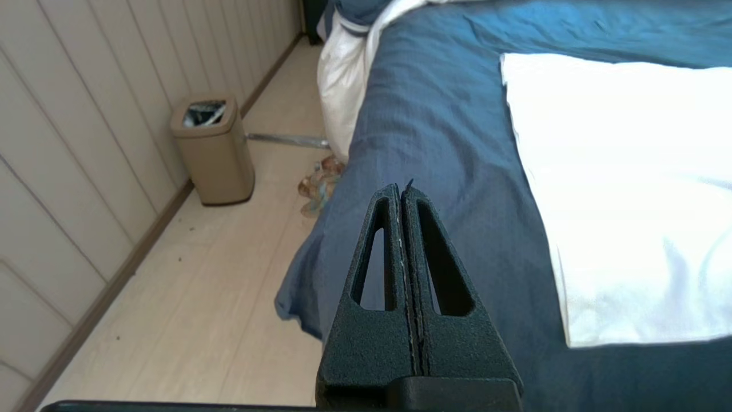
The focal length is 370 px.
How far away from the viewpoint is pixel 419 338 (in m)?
0.078

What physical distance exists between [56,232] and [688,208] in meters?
1.299

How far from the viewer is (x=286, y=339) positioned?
3.655 feet

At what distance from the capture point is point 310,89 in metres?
2.180

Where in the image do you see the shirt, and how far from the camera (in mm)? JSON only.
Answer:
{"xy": [629, 189], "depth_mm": 366}

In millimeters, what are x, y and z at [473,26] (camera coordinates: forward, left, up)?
(652, -188, 327)

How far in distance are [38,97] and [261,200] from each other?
75.7 cm

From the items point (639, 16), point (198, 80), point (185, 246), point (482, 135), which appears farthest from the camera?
point (198, 80)

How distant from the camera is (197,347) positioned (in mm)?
1100

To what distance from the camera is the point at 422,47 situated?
23.58 inches

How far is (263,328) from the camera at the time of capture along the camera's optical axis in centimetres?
113.4

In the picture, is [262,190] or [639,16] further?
[262,190]

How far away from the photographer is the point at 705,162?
1.263 ft

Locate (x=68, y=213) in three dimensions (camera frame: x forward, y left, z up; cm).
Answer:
(101.2, 81.9, -0.7)

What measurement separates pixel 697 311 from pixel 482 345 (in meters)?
0.365

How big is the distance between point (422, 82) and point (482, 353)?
1.611ft

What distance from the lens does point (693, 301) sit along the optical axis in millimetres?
323

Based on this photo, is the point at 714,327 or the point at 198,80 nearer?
the point at 714,327
